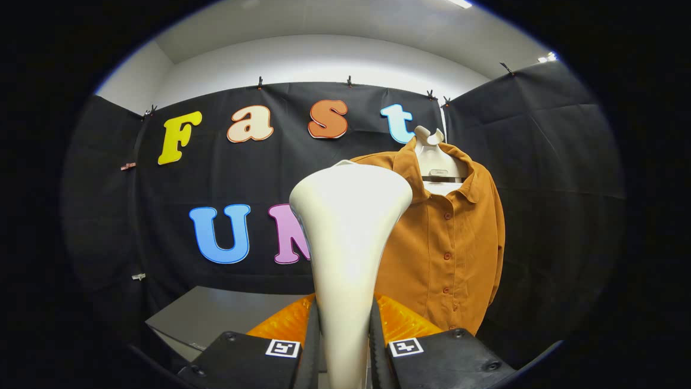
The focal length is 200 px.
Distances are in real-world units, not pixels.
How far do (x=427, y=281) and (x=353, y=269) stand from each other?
1.076 ft

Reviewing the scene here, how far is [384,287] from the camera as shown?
0.33 meters

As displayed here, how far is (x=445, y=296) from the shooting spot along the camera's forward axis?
337 mm

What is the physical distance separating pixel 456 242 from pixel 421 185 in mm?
168

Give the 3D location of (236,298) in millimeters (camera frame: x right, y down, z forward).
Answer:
(-315, 335, 421)

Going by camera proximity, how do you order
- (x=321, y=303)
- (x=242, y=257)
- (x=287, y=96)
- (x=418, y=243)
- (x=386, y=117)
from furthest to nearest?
(x=386, y=117)
(x=287, y=96)
(x=242, y=257)
(x=418, y=243)
(x=321, y=303)

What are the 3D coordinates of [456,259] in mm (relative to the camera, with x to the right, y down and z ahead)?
(245, 158, 354)

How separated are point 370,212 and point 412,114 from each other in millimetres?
1201

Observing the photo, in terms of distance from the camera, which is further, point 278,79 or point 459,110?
point 459,110

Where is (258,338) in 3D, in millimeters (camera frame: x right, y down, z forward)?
(-39, 71, 56)

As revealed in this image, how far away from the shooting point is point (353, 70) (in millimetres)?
1022

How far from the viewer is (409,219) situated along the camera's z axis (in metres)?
0.36

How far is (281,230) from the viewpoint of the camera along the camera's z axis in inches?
32.66

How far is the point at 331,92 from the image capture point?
37.41 inches

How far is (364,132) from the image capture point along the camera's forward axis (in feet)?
3.22

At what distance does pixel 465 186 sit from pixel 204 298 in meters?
0.78

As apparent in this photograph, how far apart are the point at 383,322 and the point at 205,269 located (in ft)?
3.32

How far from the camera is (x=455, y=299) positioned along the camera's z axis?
0.33 m

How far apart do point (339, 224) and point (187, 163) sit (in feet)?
3.31

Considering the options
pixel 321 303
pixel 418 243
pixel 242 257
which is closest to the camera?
pixel 321 303

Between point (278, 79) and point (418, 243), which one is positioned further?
point (278, 79)

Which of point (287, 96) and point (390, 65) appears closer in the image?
point (287, 96)

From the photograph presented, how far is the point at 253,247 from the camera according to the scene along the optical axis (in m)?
0.79
